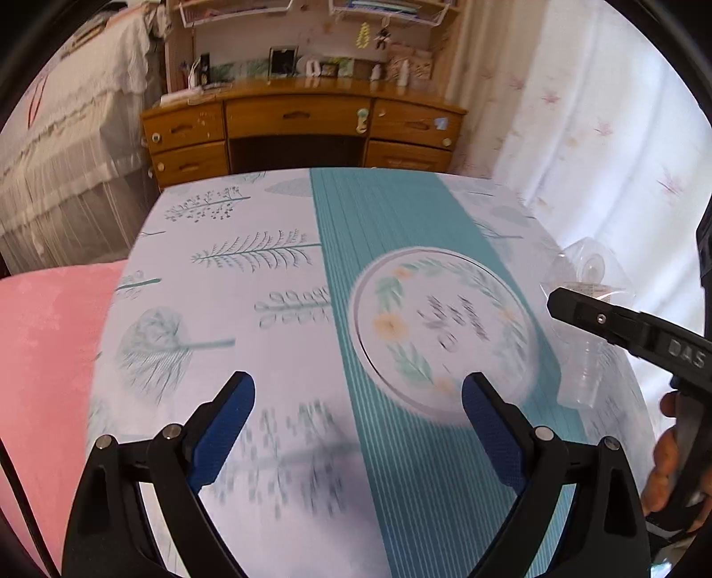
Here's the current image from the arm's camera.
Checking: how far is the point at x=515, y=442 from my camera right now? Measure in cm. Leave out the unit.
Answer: 6
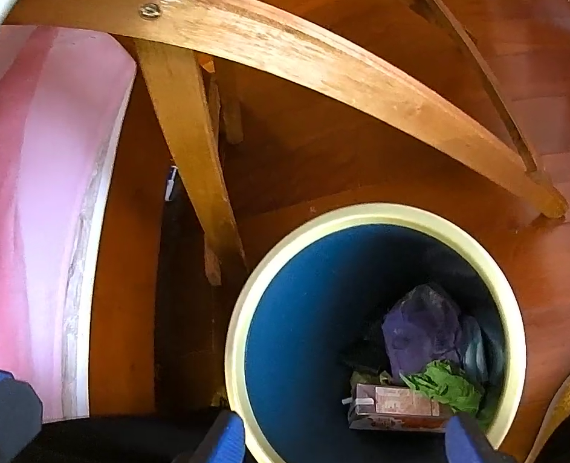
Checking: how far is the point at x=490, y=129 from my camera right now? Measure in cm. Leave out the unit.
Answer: 53
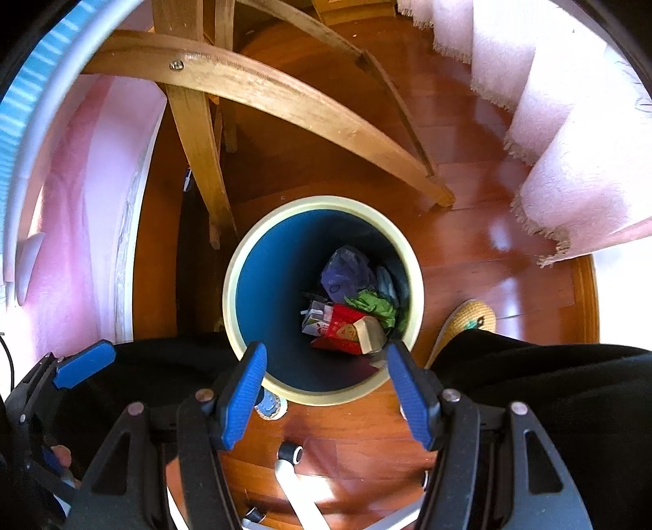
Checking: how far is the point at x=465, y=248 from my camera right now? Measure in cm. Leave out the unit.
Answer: 46
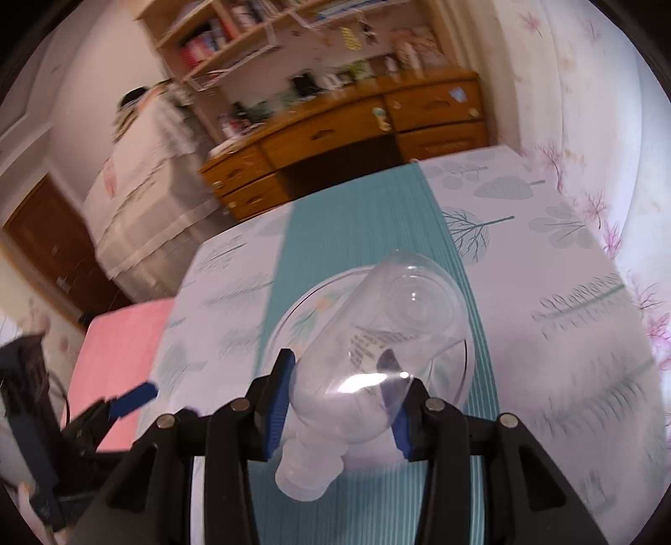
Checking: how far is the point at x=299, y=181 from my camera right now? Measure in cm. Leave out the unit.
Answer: 97
